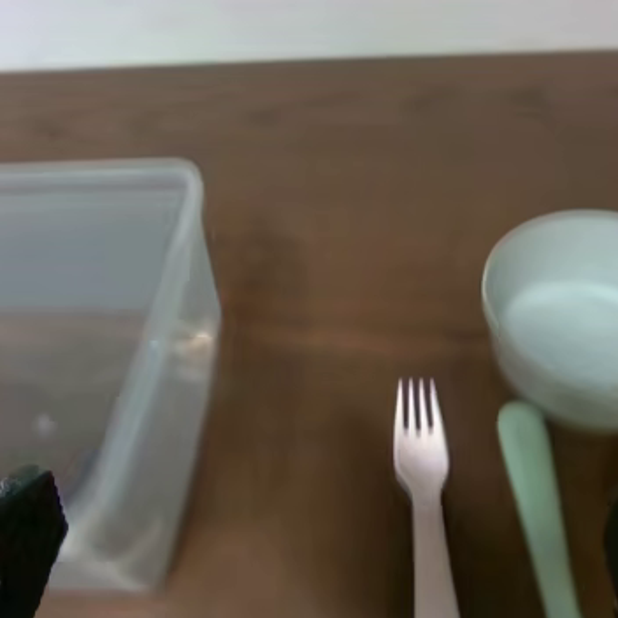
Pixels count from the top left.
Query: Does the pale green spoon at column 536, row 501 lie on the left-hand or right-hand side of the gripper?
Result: Right.
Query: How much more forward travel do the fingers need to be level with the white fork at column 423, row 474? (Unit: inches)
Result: 5.5 in.
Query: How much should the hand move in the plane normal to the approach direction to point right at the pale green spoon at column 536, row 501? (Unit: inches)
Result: 3.7 in to the right, 4.4 in down.
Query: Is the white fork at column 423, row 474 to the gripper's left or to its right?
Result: Right.
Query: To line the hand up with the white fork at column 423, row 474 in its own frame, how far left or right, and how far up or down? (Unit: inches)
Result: 1.8 in to the right, 4.2 in down.
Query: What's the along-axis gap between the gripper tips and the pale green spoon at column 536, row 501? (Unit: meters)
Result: 0.126 m.
